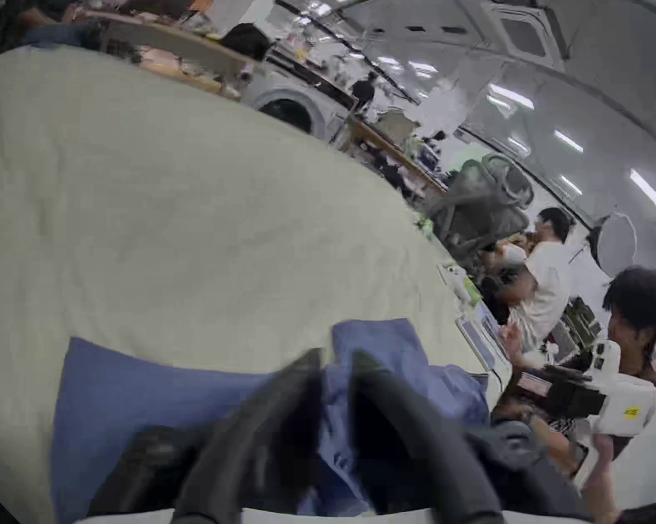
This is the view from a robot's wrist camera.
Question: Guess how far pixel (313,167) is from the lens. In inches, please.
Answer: 25.4in.

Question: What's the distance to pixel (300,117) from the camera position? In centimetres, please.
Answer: 116.4cm.

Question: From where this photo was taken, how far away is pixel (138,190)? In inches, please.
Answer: 8.5in.

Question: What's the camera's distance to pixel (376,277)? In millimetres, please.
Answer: 404mm.

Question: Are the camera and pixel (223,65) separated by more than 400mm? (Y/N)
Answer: Y.

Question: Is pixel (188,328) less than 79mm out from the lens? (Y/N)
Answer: N.

